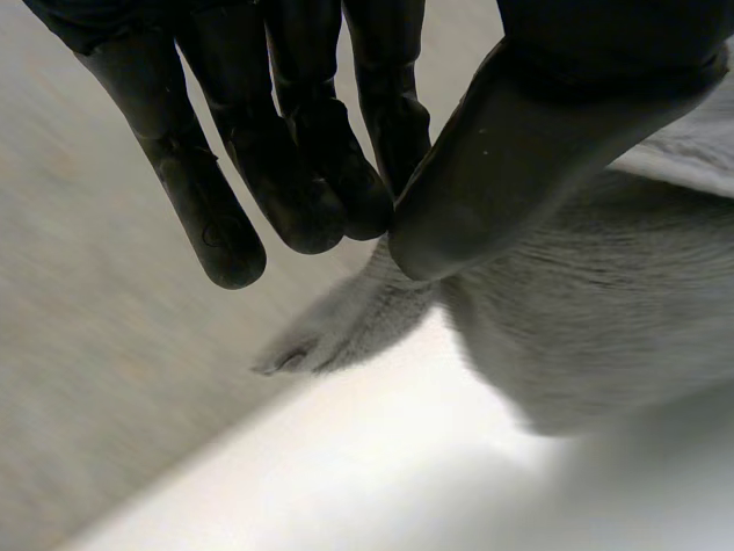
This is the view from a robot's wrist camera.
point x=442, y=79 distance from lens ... 75.8 cm
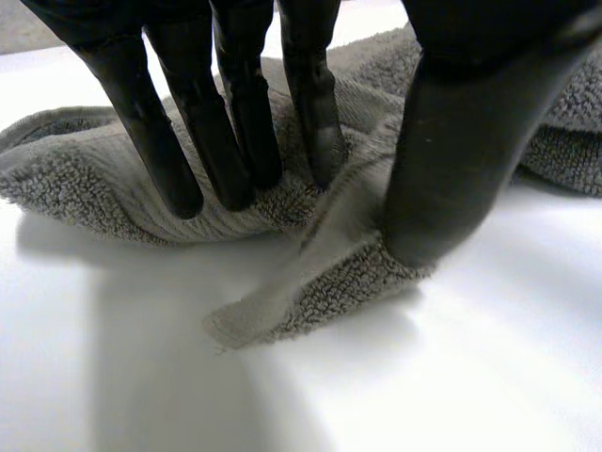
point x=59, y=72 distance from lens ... 49.4 cm
